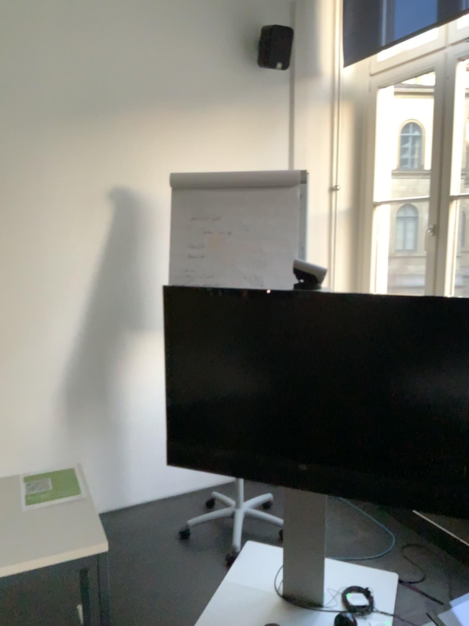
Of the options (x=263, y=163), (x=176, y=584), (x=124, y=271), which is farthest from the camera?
(x=263, y=163)

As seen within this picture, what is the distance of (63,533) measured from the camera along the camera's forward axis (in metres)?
1.60

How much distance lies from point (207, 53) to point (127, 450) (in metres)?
2.37

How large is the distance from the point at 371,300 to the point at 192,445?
1.02 meters

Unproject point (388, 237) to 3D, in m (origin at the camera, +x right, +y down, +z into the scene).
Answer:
(1.11, -0.49, 3.76)

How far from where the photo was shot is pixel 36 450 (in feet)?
9.50

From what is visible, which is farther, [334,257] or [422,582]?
[334,257]

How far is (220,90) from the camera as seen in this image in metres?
3.10

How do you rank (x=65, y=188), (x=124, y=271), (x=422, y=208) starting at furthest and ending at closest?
(x=422, y=208), (x=124, y=271), (x=65, y=188)

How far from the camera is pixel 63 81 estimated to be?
8.87 ft

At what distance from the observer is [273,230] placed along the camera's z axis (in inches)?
107

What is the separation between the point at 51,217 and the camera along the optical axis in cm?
277

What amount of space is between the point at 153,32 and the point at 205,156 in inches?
28.0

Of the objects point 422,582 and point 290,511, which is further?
point 422,582

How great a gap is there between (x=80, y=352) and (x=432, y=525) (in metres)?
2.08

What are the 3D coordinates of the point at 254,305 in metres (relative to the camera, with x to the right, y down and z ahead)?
(0.09, 0.00, 2.18)

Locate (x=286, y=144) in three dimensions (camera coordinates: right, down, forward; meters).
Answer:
(0.33, -1.03, 3.33)

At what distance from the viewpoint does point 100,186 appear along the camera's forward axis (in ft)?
9.38

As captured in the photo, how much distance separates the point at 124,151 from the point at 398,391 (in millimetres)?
1921

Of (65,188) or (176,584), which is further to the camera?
(65,188)

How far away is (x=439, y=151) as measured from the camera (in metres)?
2.94

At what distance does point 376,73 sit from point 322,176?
0.71m

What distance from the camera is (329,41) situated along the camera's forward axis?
3.35 m
